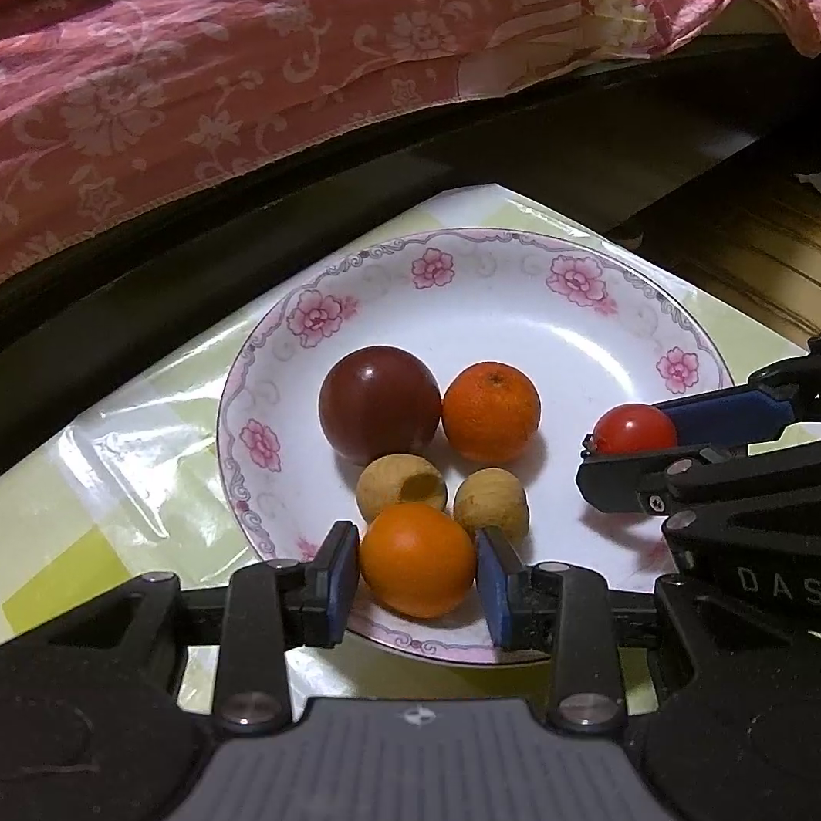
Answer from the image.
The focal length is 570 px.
If you traced a finger across the picture starting from its right side, would it hit the oval red tomato at (629, 427) after the small tan round fruit at (393, 479)?
No.
To find the oval red tomato at (629, 427) in the image after spotting the small tan round fruit at (393, 479), should I look left or right?
Right.
